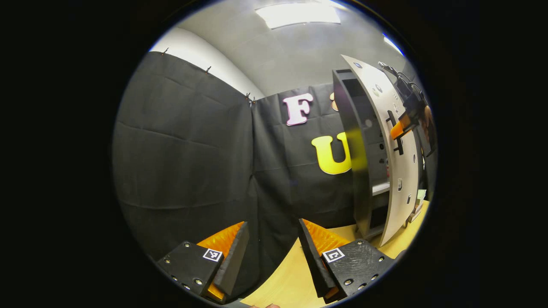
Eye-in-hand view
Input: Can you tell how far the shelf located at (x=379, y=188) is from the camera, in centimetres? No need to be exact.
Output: I'd estimate 45 centimetres.
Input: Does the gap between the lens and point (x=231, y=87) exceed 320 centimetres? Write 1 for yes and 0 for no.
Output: 0
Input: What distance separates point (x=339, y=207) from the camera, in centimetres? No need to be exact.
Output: Point (x=339, y=207) sits about 88 centimetres away.
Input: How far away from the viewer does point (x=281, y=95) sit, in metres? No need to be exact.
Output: Approximately 1.34 metres.
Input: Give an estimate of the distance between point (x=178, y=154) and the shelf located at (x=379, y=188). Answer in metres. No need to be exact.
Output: Looks like 1.18 metres.
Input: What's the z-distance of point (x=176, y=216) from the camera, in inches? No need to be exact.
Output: Estimated at 25 inches.
